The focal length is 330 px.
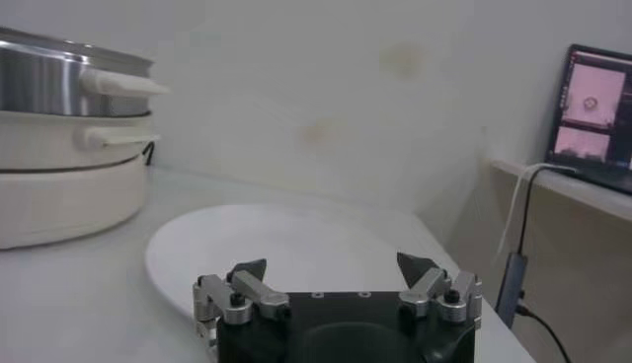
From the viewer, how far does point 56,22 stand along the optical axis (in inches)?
27.06

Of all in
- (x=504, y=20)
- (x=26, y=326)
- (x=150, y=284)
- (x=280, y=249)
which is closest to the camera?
(x=26, y=326)

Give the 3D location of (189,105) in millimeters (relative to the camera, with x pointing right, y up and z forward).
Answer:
(-282, 180, 708)

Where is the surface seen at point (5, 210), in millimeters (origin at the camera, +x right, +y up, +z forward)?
(-319, -24, 329)

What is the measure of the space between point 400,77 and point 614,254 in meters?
0.633

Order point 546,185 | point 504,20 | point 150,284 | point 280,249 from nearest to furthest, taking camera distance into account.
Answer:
1. point 150,284
2. point 280,249
3. point 546,185
4. point 504,20

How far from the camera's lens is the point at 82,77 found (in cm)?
33.8

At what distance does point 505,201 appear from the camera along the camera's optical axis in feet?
2.412

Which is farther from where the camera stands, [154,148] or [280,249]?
[154,148]

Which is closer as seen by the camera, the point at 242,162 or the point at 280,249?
the point at 280,249

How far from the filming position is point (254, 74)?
69.4cm

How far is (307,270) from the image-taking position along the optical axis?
408 millimetres

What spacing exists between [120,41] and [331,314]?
0.788 metres

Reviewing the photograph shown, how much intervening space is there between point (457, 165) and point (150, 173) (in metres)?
0.670

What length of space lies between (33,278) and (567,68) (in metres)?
0.936

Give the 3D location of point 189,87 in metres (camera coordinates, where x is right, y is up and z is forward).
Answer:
(-0.281, 0.218, 0.703)

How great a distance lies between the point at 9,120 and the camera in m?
0.307

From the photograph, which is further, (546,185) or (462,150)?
(462,150)

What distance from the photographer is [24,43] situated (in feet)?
0.983

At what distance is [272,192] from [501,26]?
588 millimetres

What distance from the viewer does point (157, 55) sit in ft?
2.289

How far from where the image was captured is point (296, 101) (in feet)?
2.301

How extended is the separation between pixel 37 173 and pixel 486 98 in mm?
768
